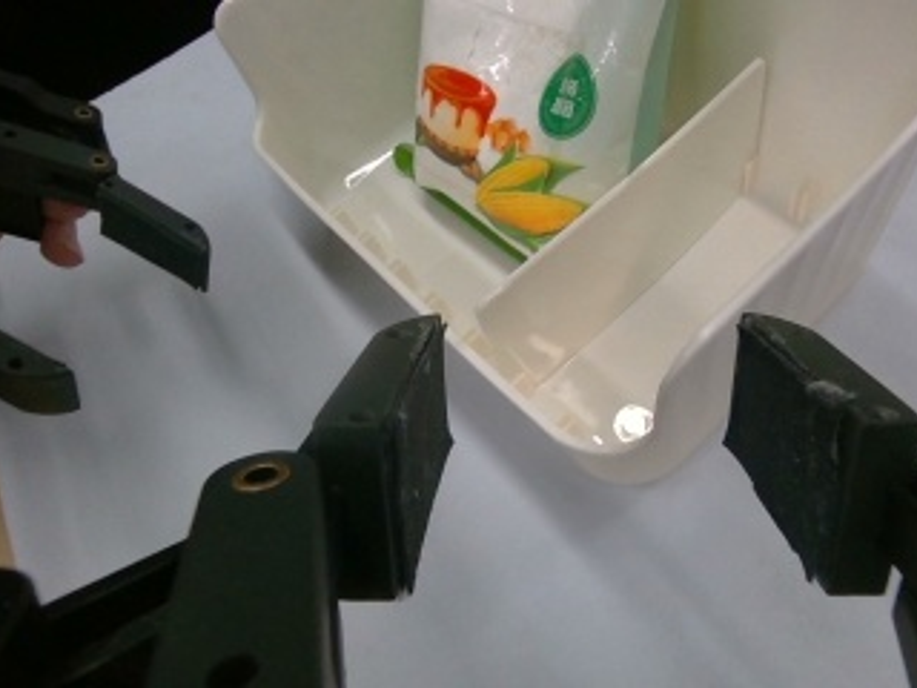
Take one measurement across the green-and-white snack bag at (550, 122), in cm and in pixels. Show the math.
Physical span ≈ 9.2 cm
Opposite edges: (421, 105), (656, 137)
Apparent span = √((656 - 421)² + (137 - 105)²) = 237 px
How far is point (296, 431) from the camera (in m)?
0.245
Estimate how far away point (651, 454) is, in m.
0.164
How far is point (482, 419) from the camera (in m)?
0.228
